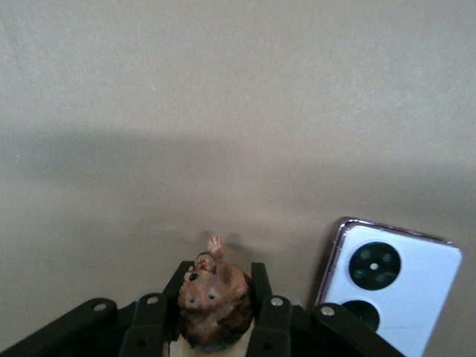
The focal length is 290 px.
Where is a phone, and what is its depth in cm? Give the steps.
Pixel: (394, 285)
Opposite edges: (329, 258), (443, 305)
Span in pixels = sqrt((443 - 329)**2 + (305 - 258)**2) = 123 px
Actual span ~ 7.6 cm
Depth = focal length * actual span / span in pixels = 290 * 7.6 / 123 = 17.9 cm
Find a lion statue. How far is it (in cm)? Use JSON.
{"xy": [214, 294], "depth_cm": 11.1}
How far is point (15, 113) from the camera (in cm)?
17.5
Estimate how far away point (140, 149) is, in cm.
17.7
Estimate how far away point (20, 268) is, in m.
0.196
